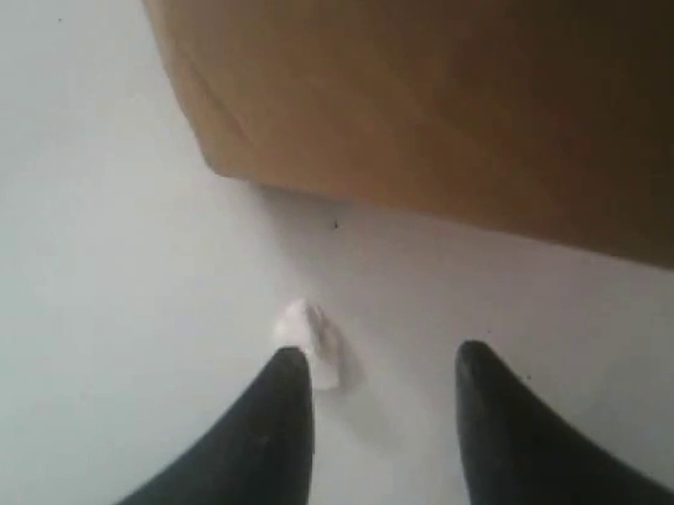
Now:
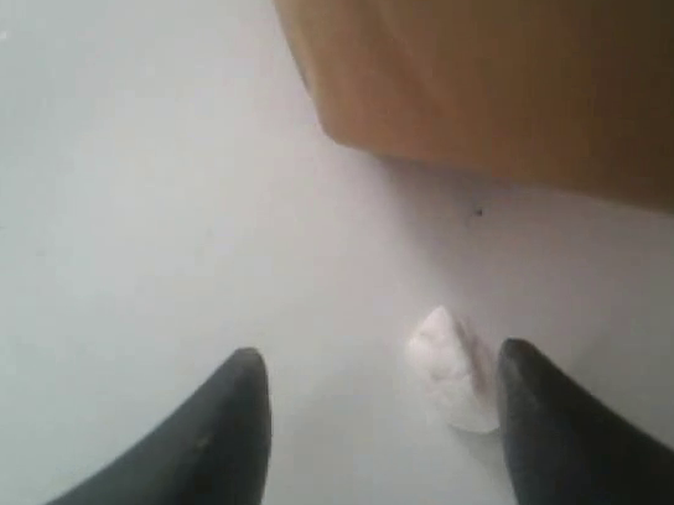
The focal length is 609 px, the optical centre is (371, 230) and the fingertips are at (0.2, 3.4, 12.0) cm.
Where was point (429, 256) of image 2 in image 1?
[292, 261]
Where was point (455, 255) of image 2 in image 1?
[313, 259]
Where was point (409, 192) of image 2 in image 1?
[277, 212]
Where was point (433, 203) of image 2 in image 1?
[297, 220]
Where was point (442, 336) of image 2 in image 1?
[298, 319]
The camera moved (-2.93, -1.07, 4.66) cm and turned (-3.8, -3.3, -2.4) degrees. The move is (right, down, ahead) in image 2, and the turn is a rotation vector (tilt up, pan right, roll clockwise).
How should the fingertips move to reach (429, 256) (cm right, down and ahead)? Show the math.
Match in image 1: (292, 261)
Lens distortion: small
Without the rotation = (292, 261) rotated by (3.8, 3.3, 2.4) degrees = (327, 218)
Shift in x = 327 - 429 = -102 px
Pixels from centre = 327 - 371 = -44 px
Depth = (focal length * move right - pixels from centre * move ahead) / shift = (609 * (-2.93) - (-44) * 4.66) / (-102) = (-1784.37 - (-205.04)) / (-102) = -1579.33 / (-102) = 15.5 cm
Right of the camera = (x - centre x) * depth / focal length = (429 - 371) * 15.5 / 609 = 1.5 cm
Down from the camera = (y - centre y) * depth / focal length = (256 - 230) * 15.5 / 609 = 0.7 cm
From the fingertips = (right, down, depth) - fingertips = (1.5, 0.7, 15.5) - (0.2, 3.4, 12.0) = (1.3, -2.7, 3.5) cm
Between the fingers? no
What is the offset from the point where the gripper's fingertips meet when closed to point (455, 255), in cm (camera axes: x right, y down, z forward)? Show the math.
Match in image 1: (313, 259)
Lens distortion: small
Without the rotation = (313, 259) rotated by (3.8, 3.3, 2.4) degrees = (348, 217)
Shift in x = 348 - 455 = -107 px
Pixels from centre = 348 - 371 = -23 px
Depth = (focal length * move right - pixels from centre * move ahead) / shift = (609 * (-2.93) - (-23) * 4.66) / (-107) = (-1784.37 - (-107.18)) / (-107) = -1677.19 / (-107) = 15.7 cm
Right of the camera = (x - centre x) * depth / focal length = (455 - 371) * 15.7 / 609 = 2.2 cm
Down from the camera = (y - centre y) * depth / focal length = (255 - 230) * 15.7 / 609 = 0.6 cm
From the fingertips = (right, down, depth) - fingertips = (2.2, 0.6, 15.7) - (0.2, 3.4, 12.0) = (2.0, -2.8, 3.7) cm
Between the fingers? no
